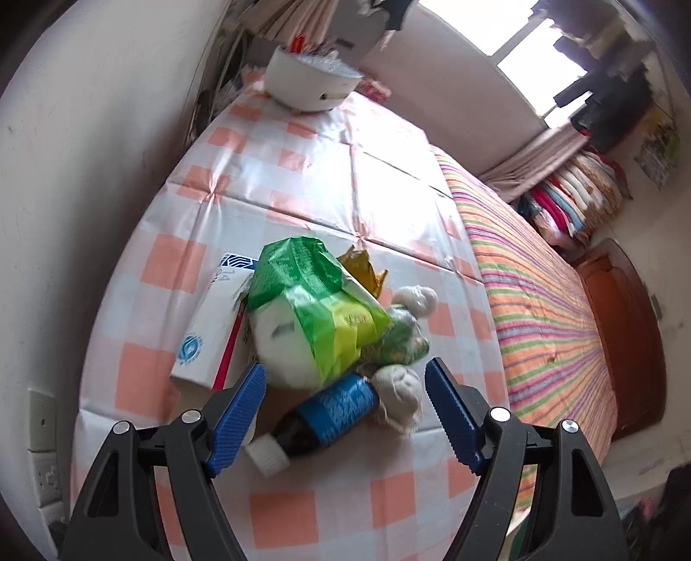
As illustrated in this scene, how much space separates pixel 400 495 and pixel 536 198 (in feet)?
8.47

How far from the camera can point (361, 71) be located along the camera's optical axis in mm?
1303

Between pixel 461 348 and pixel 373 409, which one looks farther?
pixel 461 348

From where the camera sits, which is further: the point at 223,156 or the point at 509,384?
the point at 509,384

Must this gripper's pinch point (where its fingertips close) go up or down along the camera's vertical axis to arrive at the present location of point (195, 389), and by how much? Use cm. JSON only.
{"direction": "down", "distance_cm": 3.2}

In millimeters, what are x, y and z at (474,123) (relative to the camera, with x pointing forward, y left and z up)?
(1676, -1070, 1405)

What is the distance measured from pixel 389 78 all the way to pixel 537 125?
4.686 feet

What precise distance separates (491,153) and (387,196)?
2.25 m

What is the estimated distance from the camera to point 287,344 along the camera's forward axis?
0.15m

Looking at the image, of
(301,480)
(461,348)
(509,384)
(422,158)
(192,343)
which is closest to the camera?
(192,343)

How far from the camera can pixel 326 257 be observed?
201 mm

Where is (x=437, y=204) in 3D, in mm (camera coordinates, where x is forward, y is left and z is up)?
(537, -203, 195)

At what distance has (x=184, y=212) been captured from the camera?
23.1 centimetres

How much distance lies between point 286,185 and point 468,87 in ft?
6.69

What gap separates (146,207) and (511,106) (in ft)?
8.21

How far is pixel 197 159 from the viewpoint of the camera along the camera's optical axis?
0.27 m

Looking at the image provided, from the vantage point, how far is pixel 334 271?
7.92 inches

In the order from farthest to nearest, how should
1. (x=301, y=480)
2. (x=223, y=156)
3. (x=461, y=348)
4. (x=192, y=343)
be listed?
(x=461, y=348) > (x=223, y=156) > (x=301, y=480) > (x=192, y=343)

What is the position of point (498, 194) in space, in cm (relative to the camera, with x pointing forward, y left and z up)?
(200.0, -139.3, 89.6)

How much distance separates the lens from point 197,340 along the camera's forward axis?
15.4cm

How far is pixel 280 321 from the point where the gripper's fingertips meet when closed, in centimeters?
4.9

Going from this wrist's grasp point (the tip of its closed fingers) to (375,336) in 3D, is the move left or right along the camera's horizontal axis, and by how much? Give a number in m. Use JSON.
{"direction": "right", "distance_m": 0.025}

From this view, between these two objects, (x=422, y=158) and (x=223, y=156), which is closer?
(x=223, y=156)

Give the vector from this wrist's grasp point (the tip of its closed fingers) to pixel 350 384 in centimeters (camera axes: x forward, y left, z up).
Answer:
(7.1, -0.4, -3.8)

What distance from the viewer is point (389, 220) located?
0.41 metres

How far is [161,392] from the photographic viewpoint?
0.16 m

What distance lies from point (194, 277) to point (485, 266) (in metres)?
0.58
